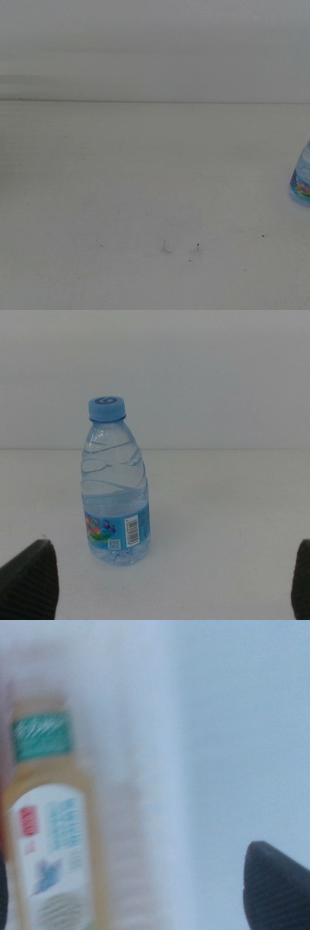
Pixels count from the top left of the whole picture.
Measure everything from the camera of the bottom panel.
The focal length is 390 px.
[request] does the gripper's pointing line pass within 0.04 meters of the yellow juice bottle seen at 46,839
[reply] No.
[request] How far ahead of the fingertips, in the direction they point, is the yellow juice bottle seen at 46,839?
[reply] Still 0.100 meters.
